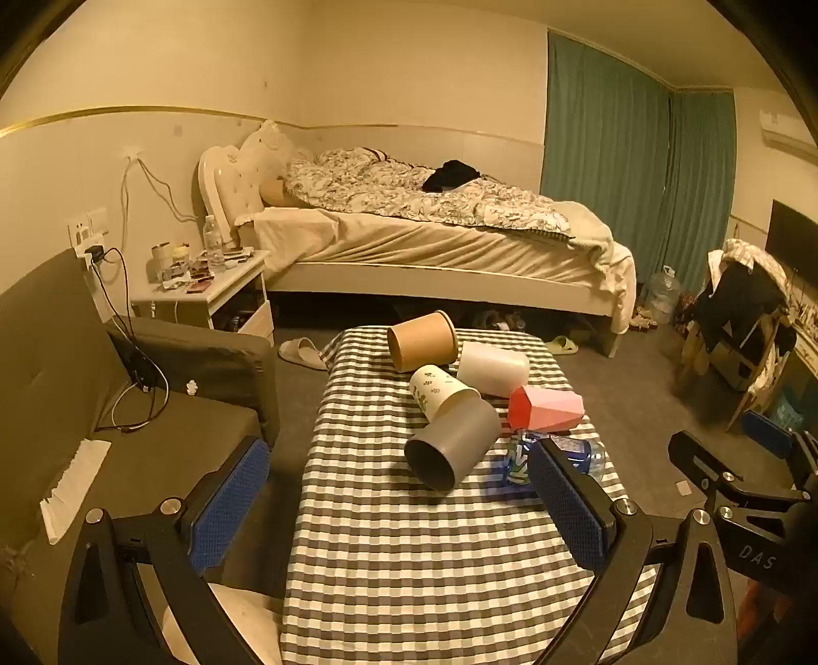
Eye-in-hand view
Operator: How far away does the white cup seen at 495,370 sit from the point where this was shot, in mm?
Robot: The distance from the camera to the white cup seen at 495,370 is 422 mm.
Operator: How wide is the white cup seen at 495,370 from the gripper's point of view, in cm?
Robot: The white cup seen at 495,370 measures 6.7 cm across.
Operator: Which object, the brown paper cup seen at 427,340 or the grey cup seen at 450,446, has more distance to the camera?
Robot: When the brown paper cup seen at 427,340 and the grey cup seen at 450,446 are compared by camera distance, the farther is the brown paper cup.
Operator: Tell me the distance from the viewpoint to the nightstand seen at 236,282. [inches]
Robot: The nightstand seen at 236,282 lies at roughly 39.9 in from the camera.
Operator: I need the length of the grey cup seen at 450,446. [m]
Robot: At full length, the grey cup seen at 450,446 measures close to 0.116 m.
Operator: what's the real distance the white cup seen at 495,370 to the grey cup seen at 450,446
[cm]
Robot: The estimated distance from the grey cup seen at 450,446 to the white cup seen at 495,370 is 16.5 cm.
